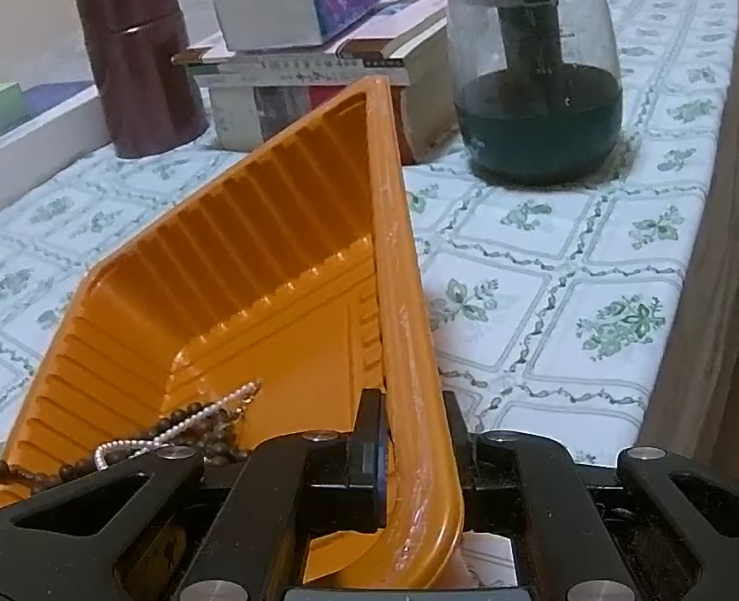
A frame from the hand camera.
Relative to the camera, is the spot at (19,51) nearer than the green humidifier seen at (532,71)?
No.

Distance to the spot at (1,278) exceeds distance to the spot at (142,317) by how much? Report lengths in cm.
Seen from the camera, the spot at (1,278) lies further off than the spot at (142,317) by about 14 cm.

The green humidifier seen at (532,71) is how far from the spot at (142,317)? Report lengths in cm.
The Euclidean distance from the spot at (142,317) to the green humidifier seen at (532,71) measures 29 cm.

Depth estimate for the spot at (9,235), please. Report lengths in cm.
From the lens, the spot at (9,235) is about 56 cm away.

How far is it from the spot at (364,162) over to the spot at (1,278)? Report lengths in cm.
As the crow flies, the spot at (364,162) to the spot at (1,278) is 36 cm.

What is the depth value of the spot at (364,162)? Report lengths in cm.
By my estimate, the spot at (364,162) is 30 cm from the camera.

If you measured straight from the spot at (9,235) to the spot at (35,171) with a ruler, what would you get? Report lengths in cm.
The spot at (9,235) and the spot at (35,171) are 12 cm apart.

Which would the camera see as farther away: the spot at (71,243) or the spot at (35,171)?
Between the spot at (71,243) and the spot at (35,171), the more distant from the lens is the spot at (35,171).

